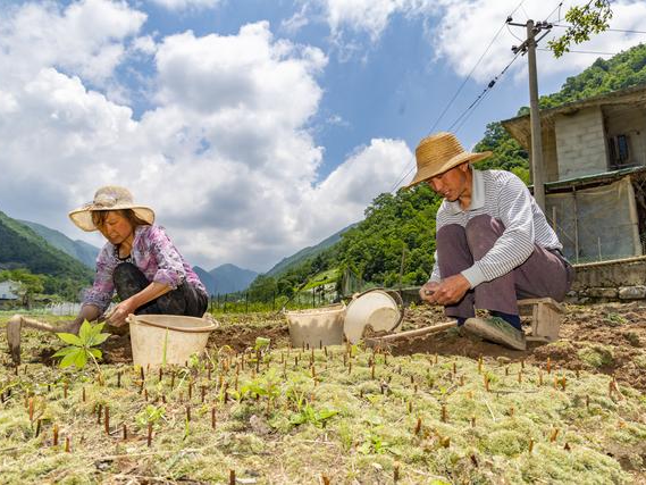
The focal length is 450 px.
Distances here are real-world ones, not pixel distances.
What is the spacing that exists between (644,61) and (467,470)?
60579 mm

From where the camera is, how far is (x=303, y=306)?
13134mm

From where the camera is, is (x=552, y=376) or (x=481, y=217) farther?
(x=481, y=217)

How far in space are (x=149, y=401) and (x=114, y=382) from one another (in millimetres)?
463

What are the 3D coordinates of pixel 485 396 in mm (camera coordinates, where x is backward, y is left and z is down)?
(-1890, -682, 648)

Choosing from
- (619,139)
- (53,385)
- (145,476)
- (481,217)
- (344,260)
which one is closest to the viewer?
(145,476)

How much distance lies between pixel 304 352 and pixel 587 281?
6.31 metres

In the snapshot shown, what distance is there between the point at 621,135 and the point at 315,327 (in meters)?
17.2

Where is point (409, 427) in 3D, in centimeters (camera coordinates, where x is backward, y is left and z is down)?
(-157, -30, 64)

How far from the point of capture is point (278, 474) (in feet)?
4.26

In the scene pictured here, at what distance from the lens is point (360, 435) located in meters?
1.50

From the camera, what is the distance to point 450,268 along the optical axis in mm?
3047

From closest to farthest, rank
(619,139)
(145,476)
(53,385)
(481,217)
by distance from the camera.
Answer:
1. (145,476)
2. (53,385)
3. (481,217)
4. (619,139)

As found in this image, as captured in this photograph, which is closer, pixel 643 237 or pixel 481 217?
pixel 481 217

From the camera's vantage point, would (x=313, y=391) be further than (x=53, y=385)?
No

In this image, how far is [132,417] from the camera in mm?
1716

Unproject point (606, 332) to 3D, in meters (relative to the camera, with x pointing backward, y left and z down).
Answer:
(-3.61, -2.29, 0.72)

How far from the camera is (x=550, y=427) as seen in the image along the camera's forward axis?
1.67m

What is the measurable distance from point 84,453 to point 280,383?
0.82 metres

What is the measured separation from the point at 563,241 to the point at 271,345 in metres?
13.9

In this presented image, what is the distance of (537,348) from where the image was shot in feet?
9.05

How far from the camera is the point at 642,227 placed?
16771 millimetres

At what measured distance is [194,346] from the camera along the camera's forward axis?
2691 mm
